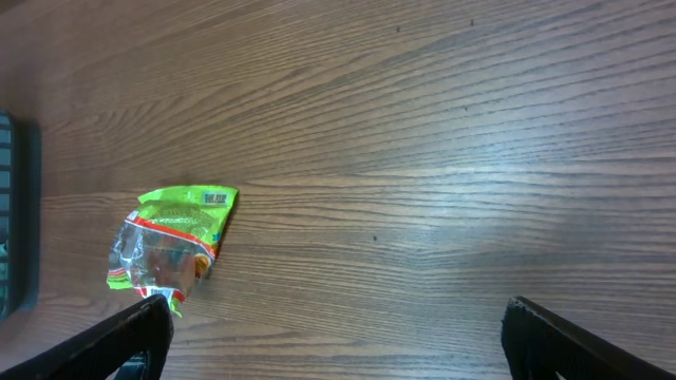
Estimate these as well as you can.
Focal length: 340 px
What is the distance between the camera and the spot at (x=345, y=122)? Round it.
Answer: I'd say 0.35m.
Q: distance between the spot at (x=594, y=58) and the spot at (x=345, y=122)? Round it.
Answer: My estimate is 0.21m.
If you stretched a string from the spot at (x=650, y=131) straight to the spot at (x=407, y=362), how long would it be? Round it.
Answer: That's roughly 0.27m.
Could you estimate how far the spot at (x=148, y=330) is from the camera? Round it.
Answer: The camera is 0.08m from the spot at (x=148, y=330).
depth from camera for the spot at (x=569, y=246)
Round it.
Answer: 0.26m, roughly.
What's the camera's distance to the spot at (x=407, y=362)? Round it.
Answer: 0.31m from the camera.
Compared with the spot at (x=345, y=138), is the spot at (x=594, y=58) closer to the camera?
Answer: yes
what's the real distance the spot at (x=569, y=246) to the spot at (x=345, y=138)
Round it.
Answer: About 0.21m.
